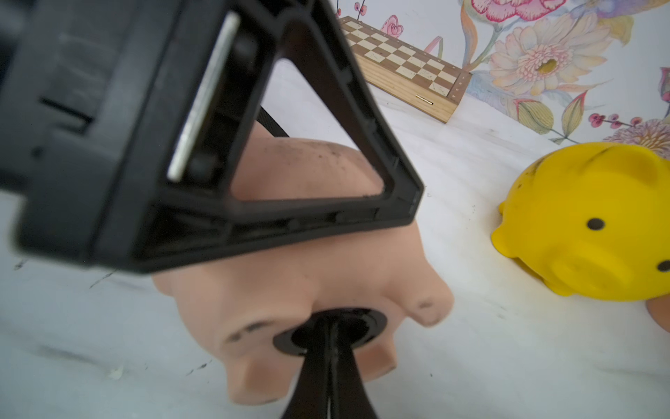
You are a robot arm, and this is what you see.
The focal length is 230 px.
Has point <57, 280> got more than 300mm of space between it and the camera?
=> No.
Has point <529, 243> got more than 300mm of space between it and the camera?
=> No.
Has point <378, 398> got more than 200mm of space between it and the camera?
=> No.
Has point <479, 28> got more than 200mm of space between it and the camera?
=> Yes.
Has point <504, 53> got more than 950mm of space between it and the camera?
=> No.
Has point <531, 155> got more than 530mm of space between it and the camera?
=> No.
